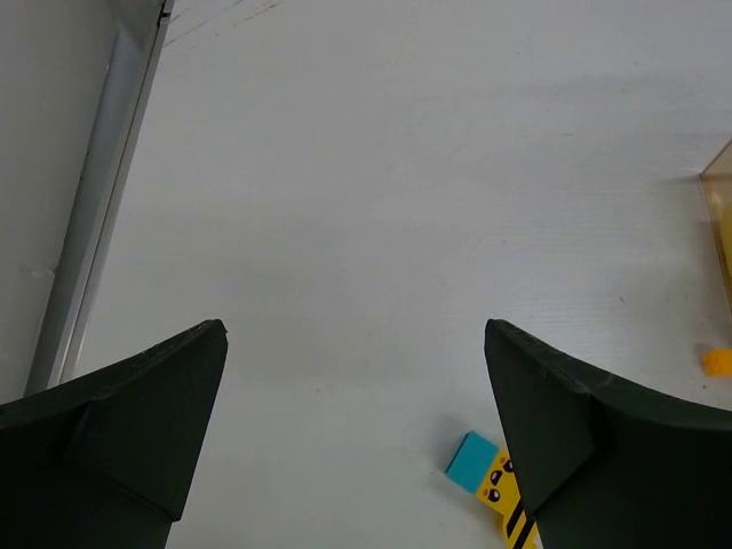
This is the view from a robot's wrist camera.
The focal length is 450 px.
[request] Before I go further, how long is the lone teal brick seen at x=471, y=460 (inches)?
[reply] 1.2
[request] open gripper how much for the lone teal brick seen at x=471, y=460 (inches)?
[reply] 0.8
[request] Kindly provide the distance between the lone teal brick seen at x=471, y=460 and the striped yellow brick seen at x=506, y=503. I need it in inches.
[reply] 1.2
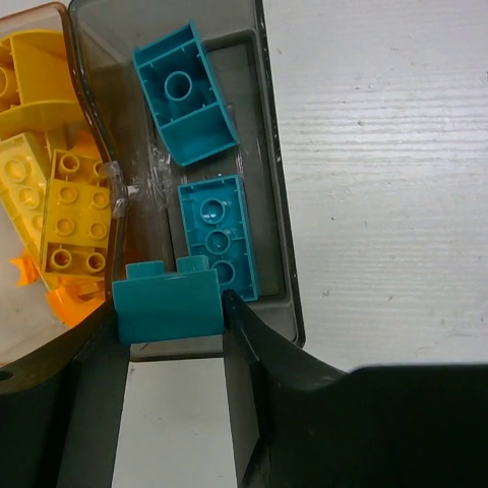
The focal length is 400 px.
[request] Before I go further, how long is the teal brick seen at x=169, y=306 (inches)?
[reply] 1.3
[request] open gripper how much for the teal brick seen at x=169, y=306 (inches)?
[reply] 0.8
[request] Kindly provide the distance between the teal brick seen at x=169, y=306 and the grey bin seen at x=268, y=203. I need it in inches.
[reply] 4.7
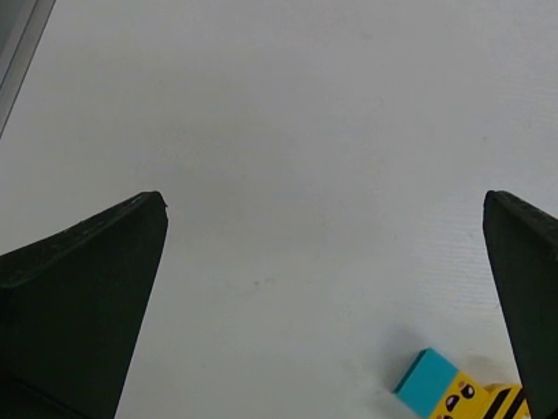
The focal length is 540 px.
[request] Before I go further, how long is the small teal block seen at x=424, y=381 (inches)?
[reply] 1.2
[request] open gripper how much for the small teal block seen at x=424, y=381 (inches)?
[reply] 0.8
